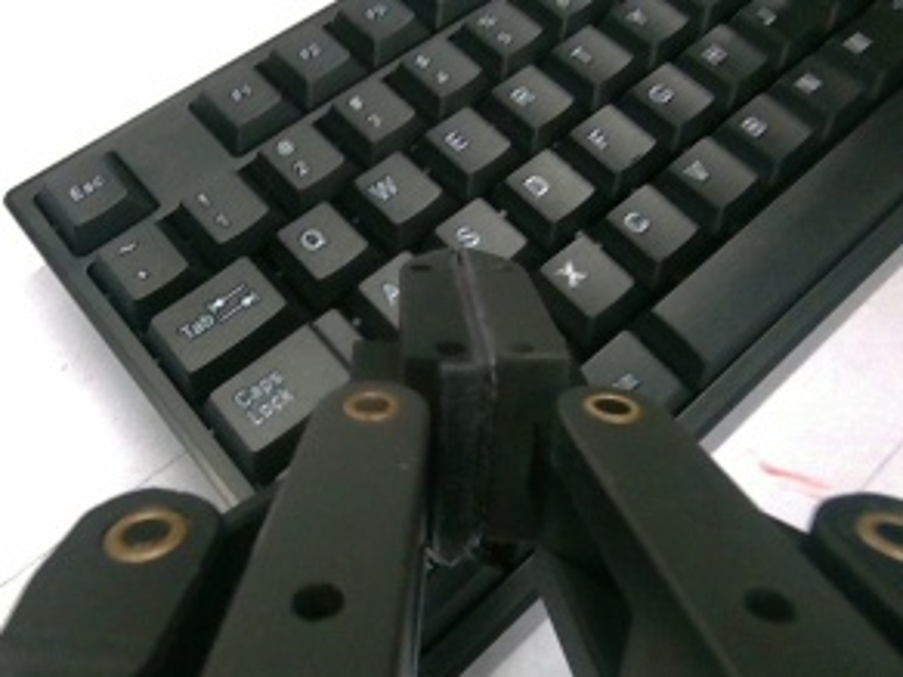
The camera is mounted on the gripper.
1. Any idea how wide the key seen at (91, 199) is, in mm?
About 18 mm.
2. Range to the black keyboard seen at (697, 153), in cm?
About 13.7 cm.
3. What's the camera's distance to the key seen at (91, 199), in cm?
About 13.1 cm.
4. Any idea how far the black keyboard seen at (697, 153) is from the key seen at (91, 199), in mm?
About 122 mm.
